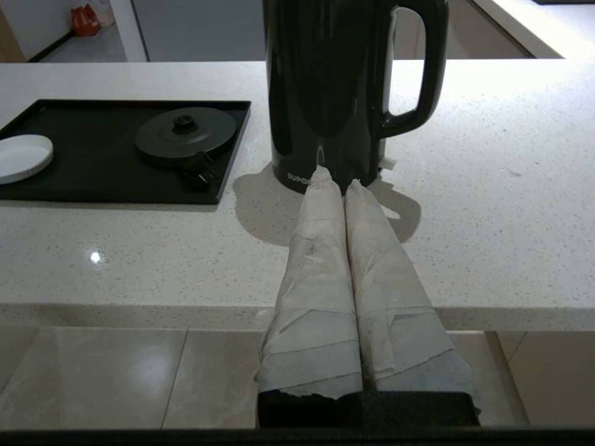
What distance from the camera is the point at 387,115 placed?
0.427m

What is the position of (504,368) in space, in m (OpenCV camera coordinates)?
(0.583, 0.410, 1.088)

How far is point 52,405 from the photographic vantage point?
114.9 cm

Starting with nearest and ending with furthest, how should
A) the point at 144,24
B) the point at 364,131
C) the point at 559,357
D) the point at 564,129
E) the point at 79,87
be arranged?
the point at 364,131
the point at 564,129
the point at 79,87
the point at 559,357
the point at 144,24

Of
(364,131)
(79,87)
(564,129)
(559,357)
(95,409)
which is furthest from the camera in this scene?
(95,409)

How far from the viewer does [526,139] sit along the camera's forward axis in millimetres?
541

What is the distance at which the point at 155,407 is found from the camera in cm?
113.0

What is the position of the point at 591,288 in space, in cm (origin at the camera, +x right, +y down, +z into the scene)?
(27.4, 6.1, 35.7)

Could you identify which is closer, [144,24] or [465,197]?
[465,197]

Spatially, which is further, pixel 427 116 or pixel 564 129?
pixel 564 129

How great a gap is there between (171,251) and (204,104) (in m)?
0.312

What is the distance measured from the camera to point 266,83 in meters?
0.705

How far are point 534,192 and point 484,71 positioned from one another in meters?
0.363

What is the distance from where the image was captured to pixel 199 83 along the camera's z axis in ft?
2.353

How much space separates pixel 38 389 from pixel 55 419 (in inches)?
4.59

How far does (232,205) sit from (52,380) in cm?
111.2

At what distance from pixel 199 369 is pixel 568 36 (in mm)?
1293

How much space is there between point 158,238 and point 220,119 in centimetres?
22.4

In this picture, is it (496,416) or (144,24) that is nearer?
(496,416)

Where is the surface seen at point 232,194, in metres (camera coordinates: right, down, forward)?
(-0.077, -0.034, 0.477)

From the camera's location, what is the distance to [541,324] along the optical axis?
355mm

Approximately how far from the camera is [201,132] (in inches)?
21.48

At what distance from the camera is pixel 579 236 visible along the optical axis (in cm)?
40.4
